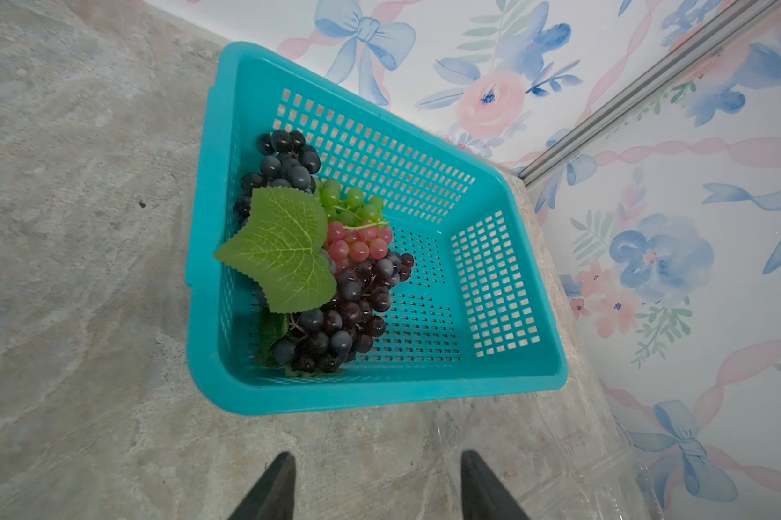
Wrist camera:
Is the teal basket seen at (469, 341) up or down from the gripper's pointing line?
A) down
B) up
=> A)
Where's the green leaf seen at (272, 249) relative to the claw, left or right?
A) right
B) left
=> B)
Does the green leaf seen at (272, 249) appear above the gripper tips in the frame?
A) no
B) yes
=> B)
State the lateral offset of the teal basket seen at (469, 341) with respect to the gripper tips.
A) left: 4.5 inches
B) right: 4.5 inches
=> B)
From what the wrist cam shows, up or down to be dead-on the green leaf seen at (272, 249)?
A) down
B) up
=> B)
